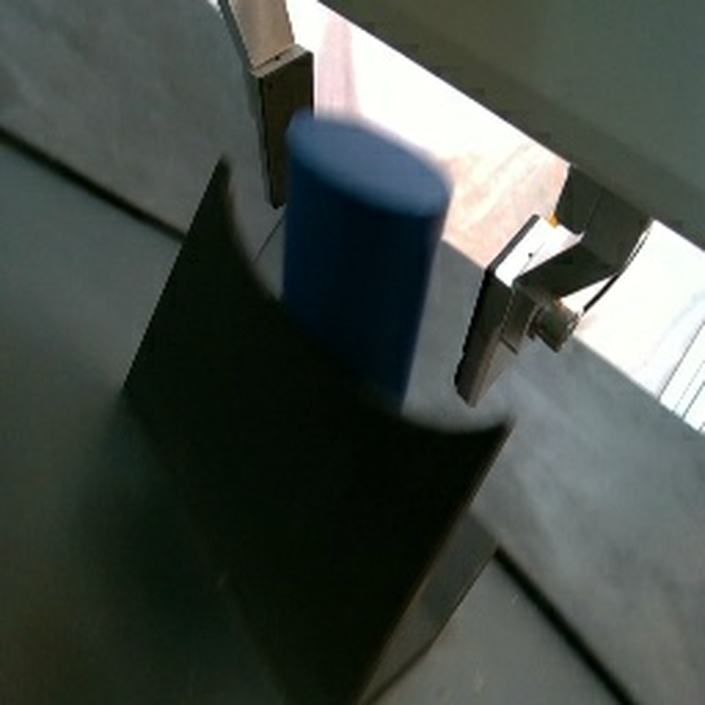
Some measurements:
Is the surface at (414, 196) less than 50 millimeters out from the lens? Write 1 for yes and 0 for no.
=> 0
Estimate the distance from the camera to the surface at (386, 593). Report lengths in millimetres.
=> 102 millimeters
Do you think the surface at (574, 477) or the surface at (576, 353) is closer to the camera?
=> The surface at (574, 477)
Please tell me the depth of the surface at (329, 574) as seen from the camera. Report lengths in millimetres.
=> 110 millimeters
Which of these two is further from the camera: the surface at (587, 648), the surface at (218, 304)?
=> The surface at (587, 648)
